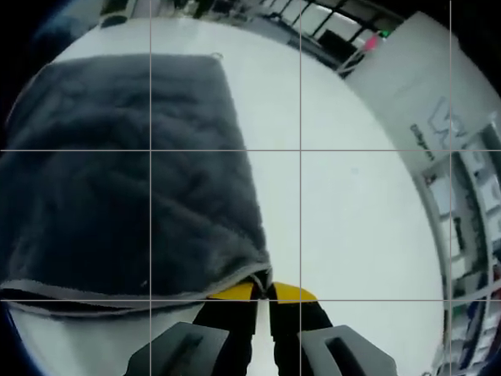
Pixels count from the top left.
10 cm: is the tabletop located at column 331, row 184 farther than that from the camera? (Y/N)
Y

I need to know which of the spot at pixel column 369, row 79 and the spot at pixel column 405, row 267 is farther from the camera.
The spot at pixel column 369, row 79

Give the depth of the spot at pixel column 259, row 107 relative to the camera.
22.5 cm

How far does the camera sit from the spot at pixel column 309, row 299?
7.7 cm

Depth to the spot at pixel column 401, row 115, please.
155.9 cm

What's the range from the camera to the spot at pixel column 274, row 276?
12.3 cm

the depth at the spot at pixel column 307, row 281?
13.2 cm

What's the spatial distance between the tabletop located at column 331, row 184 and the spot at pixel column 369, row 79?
262.9 cm

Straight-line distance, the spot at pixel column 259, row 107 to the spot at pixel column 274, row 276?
20.3 cm

